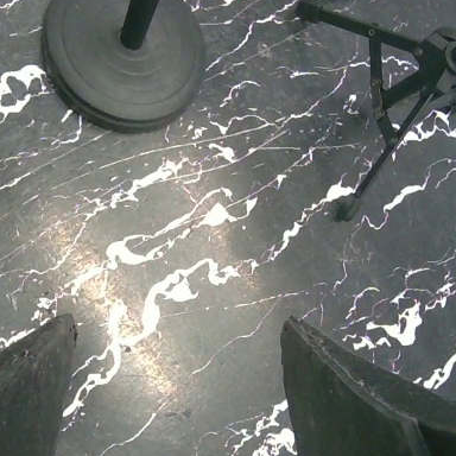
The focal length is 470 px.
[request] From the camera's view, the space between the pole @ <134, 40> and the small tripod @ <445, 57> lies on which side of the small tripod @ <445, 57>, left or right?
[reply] left
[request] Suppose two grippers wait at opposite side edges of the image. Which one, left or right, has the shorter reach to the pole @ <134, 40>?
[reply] left
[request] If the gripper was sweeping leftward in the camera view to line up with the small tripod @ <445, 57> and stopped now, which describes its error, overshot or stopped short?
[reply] overshot
